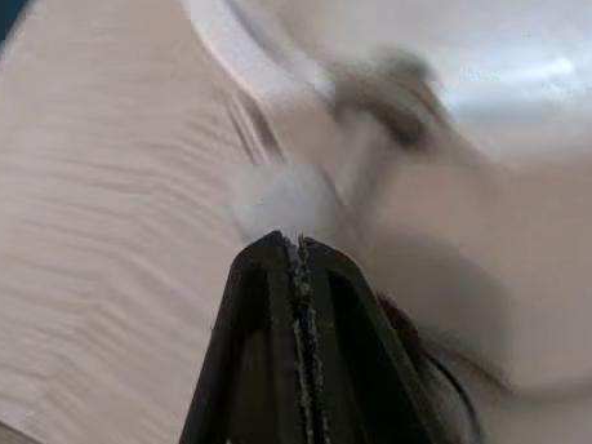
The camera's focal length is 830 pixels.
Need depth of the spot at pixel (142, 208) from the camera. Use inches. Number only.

21.1

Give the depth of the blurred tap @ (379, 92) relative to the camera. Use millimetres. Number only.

224

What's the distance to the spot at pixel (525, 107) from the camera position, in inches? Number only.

8.6

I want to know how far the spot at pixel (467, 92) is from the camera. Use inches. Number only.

8.7

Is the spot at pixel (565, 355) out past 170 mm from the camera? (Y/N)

Y

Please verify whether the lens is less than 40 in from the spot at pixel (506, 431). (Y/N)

Y

